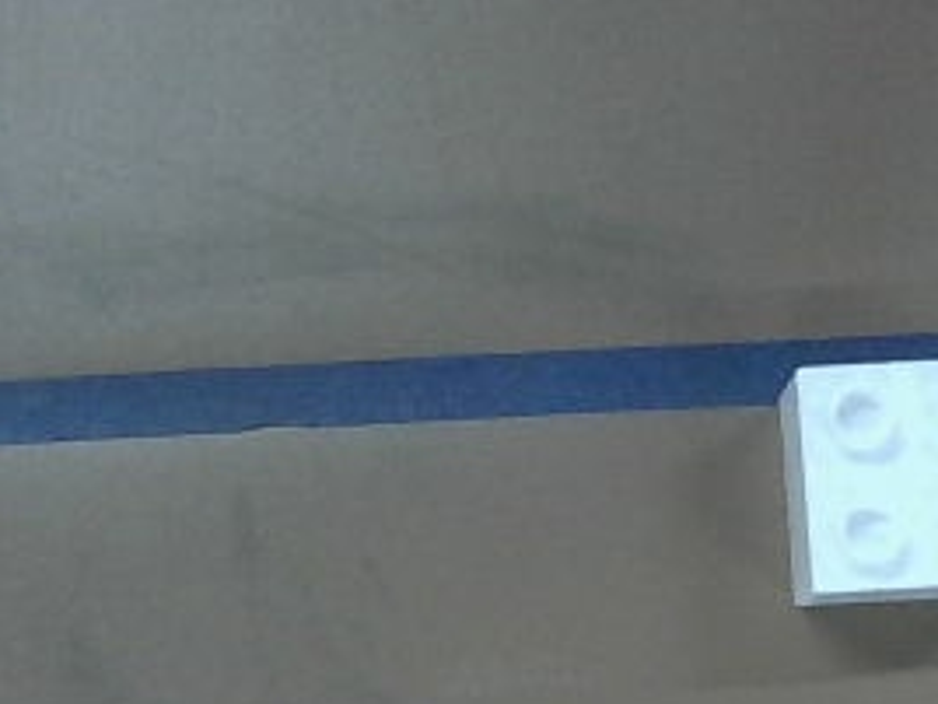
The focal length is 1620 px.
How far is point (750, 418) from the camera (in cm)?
24.5
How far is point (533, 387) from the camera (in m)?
0.247
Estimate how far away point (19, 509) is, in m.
0.243
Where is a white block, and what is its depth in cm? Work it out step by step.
Location: (911, 488)
Edges: (903, 361), (919, 598)
Span in pixels = sqrt((919 - 903)**2 + (598 - 361)**2) = 238 px
True span ~ 3.3 cm
Distance from the camera = focal length * true span / span in pixels = 1620 * 3.3 / 238 = 22.5 cm
